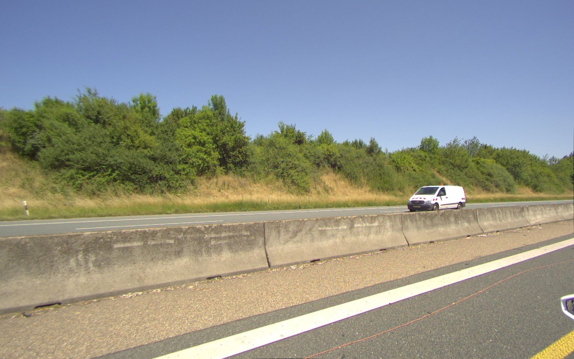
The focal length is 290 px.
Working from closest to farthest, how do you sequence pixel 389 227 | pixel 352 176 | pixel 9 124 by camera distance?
pixel 389 227 < pixel 9 124 < pixel 352 176

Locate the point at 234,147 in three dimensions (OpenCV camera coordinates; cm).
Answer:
(-594, -352, 3195)

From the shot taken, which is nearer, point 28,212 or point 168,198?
point 28,212

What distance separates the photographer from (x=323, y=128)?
50086 millimetres

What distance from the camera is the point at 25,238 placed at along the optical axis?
8.55 metres

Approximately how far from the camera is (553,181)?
78995mm

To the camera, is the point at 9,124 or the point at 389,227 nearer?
the point at 389,227

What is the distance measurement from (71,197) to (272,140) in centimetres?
2154

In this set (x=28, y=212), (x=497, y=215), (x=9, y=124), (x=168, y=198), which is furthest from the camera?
(x=9, y=124)

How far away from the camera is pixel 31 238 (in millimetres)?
8401

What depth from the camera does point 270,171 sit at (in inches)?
1304

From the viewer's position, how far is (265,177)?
31431 mm

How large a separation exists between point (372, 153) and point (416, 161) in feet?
36.0

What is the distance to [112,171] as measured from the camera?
72.3 ft

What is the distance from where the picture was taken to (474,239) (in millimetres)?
8084

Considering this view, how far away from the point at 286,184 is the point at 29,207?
68.9ft

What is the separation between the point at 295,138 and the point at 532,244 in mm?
38697

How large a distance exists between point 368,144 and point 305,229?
41.7 m

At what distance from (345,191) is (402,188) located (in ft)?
36.7

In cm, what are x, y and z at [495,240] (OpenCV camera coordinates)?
(552, 152, 788)

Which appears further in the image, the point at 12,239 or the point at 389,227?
the point at 12,239

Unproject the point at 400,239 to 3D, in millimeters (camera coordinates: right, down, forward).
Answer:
(2747, 1370, 7267)

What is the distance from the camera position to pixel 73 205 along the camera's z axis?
17705 millimetres
